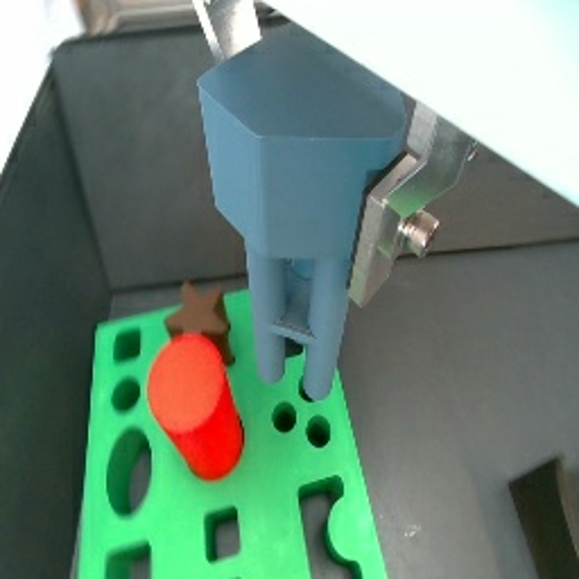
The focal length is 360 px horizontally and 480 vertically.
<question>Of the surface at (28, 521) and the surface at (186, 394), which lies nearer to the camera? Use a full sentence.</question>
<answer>Of the two, the surface at (28, 521) and the surface at (186, 394), the one nearest the camera is the surface at (186, 394).</answer>
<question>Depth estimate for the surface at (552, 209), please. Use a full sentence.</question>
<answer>The camera sees the surface at (552, 209) at a depth of 44.0 cm.</answer>
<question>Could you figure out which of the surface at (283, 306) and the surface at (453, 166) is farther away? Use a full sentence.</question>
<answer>Checking the surface at (283, 306) against the surface at (453, 166), the farther from the camera turns out to be the surface at (283, 306).</answer>
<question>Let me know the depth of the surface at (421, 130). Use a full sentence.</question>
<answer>Relative to the camera, the surface at (421, 130) sits at a depth of 10.3 cm.</answer>
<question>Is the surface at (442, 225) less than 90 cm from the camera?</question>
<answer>Yes</answer>
